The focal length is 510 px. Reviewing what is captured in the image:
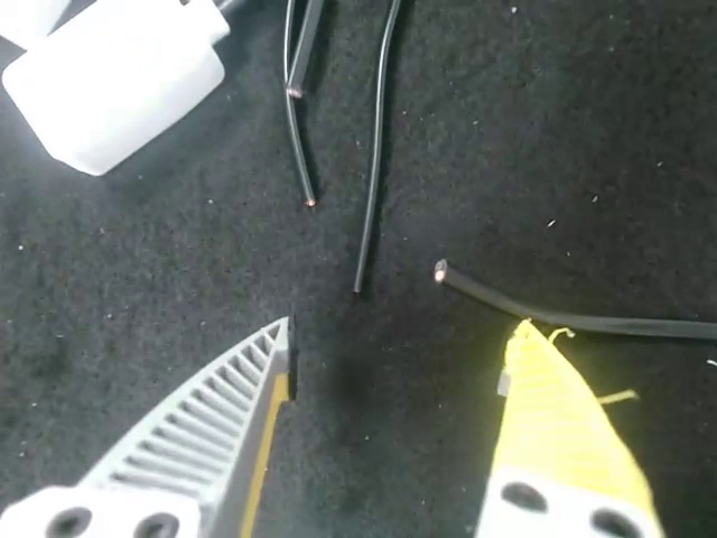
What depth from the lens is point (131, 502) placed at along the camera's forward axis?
0.072 meters

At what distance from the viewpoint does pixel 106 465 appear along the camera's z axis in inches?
3.21

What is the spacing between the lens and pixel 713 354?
0.443 feet

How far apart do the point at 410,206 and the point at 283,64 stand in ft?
0.182

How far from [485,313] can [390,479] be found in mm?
52

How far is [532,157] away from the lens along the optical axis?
143 mm

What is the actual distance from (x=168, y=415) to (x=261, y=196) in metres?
0.073

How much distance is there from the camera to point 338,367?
0.468 feet

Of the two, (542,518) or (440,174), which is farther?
(440,174)

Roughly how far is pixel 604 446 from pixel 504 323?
5.8 centimetres

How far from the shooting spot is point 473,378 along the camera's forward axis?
5.49 inches

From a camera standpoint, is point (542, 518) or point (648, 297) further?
point (648, 297)

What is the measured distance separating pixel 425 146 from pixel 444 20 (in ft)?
0.122

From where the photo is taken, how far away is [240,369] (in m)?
0.109

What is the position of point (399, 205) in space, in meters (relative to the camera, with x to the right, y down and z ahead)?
(0.015, -0.016, 0.145)

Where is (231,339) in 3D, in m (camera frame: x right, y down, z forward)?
(-0.033, 0.022, 0.146)

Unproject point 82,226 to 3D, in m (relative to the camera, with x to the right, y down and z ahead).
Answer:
(-0.078, -0.011, 0.153)

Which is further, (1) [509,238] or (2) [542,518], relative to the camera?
(1) [509,238]

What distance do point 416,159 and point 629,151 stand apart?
0.058 m

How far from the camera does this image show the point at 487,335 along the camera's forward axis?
0.140 meters

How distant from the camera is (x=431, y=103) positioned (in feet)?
0.481
